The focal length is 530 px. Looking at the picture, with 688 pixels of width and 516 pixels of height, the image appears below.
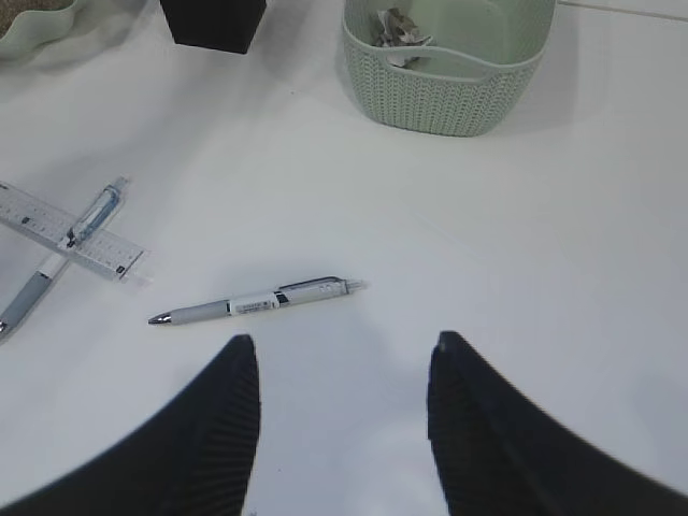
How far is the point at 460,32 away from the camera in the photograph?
49.9cm

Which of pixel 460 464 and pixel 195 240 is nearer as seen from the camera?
pixel 460 464

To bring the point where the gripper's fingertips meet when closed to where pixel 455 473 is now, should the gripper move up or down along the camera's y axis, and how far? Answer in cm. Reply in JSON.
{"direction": "down", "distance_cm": 1.9}

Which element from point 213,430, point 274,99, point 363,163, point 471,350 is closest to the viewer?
point 213,430

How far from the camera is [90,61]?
49.7 cm

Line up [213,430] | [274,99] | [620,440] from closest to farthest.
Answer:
[213,430], [620,440], [274,99]

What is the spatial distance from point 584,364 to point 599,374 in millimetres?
10

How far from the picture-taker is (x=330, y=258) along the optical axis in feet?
1.29

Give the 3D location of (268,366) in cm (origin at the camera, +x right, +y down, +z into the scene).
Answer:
(-5.2, 8.6, 35.4)

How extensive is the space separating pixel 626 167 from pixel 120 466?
1.467ft

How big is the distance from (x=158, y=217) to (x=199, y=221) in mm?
33

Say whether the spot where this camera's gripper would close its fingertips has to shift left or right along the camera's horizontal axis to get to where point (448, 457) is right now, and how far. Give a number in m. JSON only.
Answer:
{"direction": "right", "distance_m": 0.021}

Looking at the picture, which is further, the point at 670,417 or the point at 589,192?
the point at 589,192

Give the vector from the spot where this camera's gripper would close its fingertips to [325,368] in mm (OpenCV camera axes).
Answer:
(-13, 62, 232)

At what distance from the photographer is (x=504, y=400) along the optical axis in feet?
0.29

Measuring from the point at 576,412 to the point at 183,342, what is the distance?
0.26 m

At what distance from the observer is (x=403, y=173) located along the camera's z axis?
429 mm

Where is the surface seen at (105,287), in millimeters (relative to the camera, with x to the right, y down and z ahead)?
(-174, 36, 384)

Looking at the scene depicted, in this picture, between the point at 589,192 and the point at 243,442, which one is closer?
the point at 243,442

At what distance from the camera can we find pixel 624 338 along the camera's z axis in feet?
1.18

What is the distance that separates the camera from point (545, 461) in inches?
2.77

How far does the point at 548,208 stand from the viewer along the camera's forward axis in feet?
1.35

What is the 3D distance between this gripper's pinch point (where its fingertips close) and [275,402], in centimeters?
24.0

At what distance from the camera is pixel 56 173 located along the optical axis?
43.4 cm

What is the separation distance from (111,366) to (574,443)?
13.52 inches

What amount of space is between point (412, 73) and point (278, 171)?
0.13 metres

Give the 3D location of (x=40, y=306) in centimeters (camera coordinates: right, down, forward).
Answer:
(-21.7, 4.9, 37.7)
